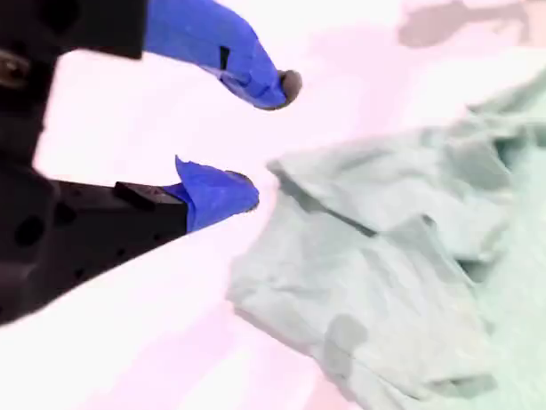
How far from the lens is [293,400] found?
0.201 meters

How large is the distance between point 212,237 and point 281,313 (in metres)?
0.101

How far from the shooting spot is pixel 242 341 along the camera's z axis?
237 mm

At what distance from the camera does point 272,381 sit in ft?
0.699

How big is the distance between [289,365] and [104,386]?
15.7 centimetres

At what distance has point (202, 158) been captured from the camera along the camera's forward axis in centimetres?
37.2

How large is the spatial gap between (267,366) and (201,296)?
7.9 cm

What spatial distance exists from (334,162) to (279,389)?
0.152 metres

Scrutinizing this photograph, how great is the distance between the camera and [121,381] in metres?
0.282

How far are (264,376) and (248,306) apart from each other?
0.043m

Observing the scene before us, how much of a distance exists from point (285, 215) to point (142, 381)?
0.154 meters

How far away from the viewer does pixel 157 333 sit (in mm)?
284

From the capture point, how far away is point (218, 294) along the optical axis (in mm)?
268

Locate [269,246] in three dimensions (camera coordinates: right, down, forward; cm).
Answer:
(-0.2, 3.1, 26.0)

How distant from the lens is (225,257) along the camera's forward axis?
282mm

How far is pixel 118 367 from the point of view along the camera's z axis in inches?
11.41

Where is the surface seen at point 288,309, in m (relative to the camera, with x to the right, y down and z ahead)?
(0.009, 0.066, 0.224)

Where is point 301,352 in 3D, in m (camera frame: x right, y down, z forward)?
(0.016, 0.088, 0.211)
